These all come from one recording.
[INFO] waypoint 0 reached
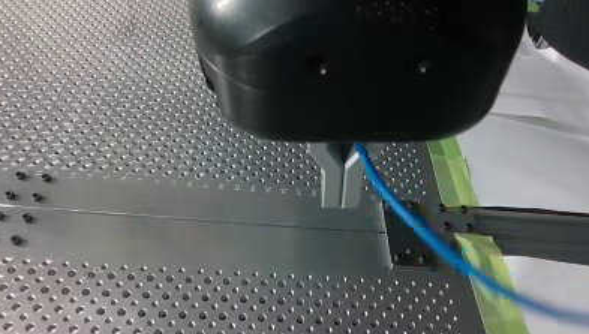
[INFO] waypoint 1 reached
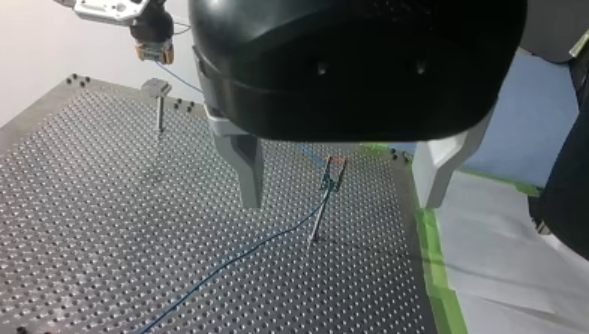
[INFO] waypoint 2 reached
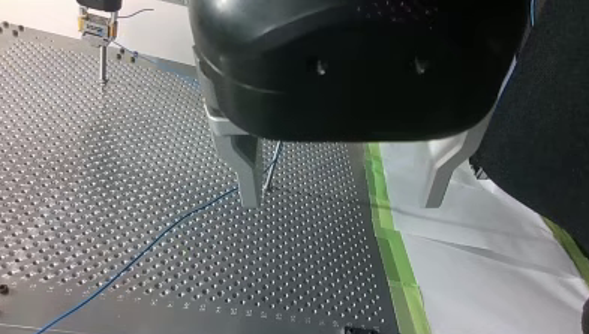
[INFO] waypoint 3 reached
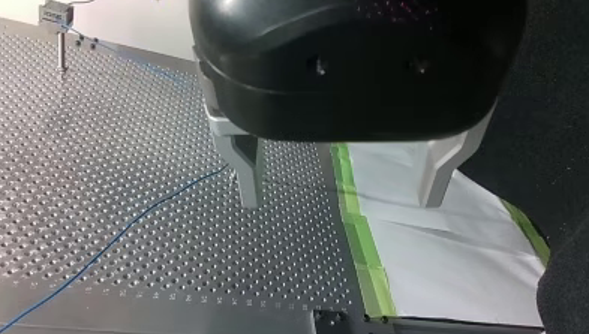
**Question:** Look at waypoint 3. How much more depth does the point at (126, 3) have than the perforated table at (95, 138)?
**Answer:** About 507 mm.

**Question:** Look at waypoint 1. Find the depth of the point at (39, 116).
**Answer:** Close to 909 mm.

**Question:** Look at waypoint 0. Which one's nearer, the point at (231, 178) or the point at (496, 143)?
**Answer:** That would be the point at (231, 178).

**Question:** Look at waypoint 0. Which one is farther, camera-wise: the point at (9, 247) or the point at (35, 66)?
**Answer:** The point at (35, 66) is deeper.

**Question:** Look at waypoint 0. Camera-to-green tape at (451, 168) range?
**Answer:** It's about 653 mm away.

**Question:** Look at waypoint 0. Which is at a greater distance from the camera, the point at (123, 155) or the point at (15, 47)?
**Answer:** I think the point at (15, 47).

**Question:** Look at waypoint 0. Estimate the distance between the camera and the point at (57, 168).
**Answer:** It's roughly 571 mm from the lens.

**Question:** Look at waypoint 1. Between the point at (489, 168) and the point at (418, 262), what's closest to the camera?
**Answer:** The point at (418, 262), I think.

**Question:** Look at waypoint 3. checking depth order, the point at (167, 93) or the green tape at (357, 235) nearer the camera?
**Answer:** The green tape at (357, 235) is nearer.

